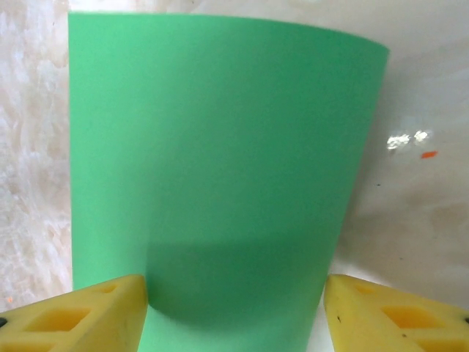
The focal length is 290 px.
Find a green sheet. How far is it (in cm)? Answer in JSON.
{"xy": [218, 128], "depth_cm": 7.0}
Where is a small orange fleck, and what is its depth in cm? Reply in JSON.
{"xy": [429, 154], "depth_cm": 8.3}
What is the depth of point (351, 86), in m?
0.072
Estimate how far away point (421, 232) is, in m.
0.088
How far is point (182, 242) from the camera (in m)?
0.082
